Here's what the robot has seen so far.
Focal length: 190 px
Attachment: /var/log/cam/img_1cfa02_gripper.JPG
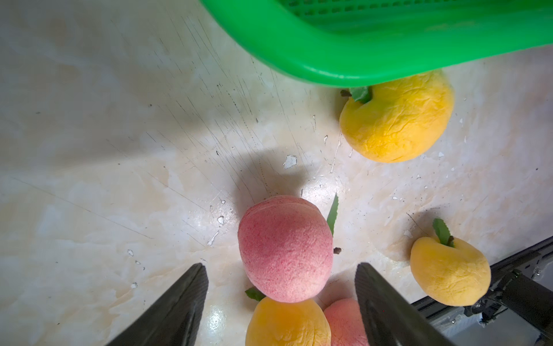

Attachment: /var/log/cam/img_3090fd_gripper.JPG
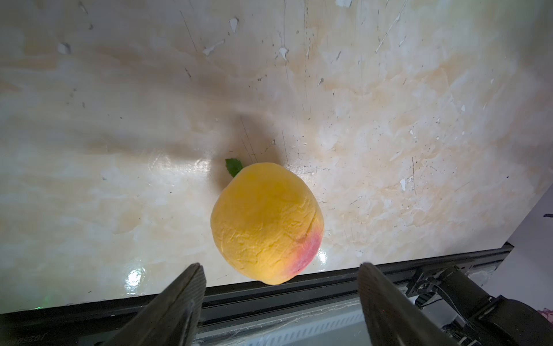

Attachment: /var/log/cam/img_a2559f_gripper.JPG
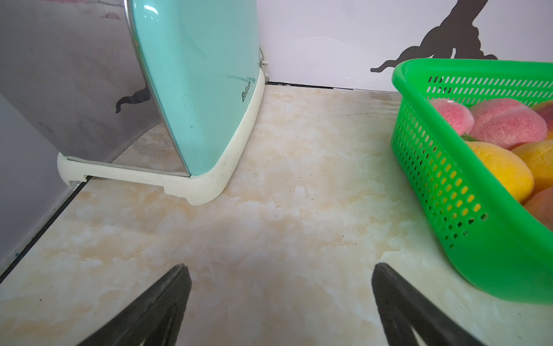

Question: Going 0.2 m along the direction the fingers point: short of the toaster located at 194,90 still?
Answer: no

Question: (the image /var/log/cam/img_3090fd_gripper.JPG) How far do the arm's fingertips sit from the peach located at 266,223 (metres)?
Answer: 0.025

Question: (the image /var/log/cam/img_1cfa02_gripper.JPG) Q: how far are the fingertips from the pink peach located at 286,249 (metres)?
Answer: 0.029

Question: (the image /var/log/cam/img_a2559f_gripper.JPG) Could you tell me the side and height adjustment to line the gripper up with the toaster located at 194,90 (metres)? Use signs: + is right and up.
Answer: -0.061, 0.071

